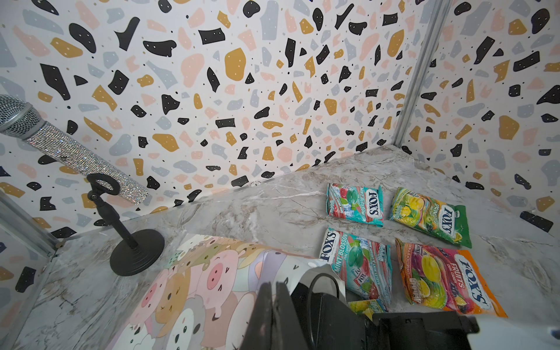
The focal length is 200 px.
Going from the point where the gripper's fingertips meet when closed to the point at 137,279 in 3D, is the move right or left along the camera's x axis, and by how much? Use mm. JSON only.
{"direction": "left", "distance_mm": 304}

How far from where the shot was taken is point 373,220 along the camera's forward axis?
1.592ft

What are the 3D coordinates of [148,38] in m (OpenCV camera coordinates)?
(-0.257, -0.277, 0.393)

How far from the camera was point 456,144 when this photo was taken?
640 millimetres

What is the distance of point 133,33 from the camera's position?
0.38m

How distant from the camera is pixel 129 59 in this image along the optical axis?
39.9cm

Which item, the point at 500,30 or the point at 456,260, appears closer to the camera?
the point at 456,260

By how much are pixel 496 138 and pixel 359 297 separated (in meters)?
0.59

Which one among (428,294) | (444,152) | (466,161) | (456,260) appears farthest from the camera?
(444,152)

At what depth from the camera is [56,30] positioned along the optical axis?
1.126ft

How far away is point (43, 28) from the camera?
0.34m

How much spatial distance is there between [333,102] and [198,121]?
418 millimetres

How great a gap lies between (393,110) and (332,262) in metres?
0.63

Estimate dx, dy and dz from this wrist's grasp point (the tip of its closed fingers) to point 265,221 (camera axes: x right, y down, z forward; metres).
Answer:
(-0.029, 0.042, 0.435)

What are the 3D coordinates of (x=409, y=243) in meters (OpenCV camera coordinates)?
(0.284, 0.117, 0.417)

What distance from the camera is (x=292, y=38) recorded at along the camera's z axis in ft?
1.61

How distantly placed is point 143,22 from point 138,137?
0.23 metres

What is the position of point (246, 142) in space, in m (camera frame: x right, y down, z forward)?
(-0.091, -0.121, 0.598)

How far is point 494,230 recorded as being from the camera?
471 millimetres

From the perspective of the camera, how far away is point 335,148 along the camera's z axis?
0.74 meters

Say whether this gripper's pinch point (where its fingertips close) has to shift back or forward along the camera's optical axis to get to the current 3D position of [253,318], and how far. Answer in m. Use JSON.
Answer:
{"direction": "back", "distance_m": 0.022}

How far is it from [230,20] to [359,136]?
553 mm

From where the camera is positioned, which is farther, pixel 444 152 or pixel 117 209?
pixel 444 152

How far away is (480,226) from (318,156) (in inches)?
18.50

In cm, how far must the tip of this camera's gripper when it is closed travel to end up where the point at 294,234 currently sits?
40.8

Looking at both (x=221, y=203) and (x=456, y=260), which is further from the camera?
(x=221, y=203)

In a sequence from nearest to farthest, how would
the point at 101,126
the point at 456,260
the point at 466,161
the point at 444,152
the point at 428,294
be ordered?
the point at 428,294 → the point at 456,260 → the point at 101,126 → the point at 466,161 → the point at 444,152
